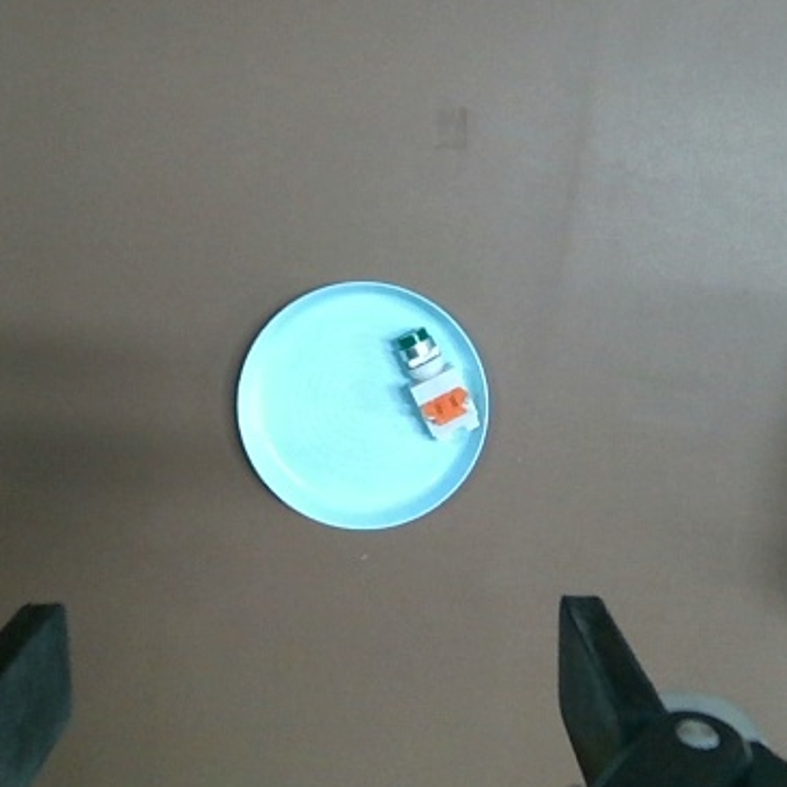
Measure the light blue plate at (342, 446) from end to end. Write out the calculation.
Physical size ≈ 18.6 cm
Endpoints: (237, 405), (489, 405)
Size in pixels = 489 - 237 = 252 px
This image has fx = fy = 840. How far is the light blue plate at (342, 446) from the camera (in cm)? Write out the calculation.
Depth = focal length × physical size / size in pixels = 840 × 18.6 / 252 = 62.0 cm
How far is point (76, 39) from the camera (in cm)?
61.1
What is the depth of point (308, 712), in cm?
64.8
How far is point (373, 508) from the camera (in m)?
0.63
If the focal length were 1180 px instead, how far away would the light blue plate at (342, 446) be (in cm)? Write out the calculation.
Depth = focal length × physical size / size in pixels = 1180 × 18.6 / 252 = 87.1 cm
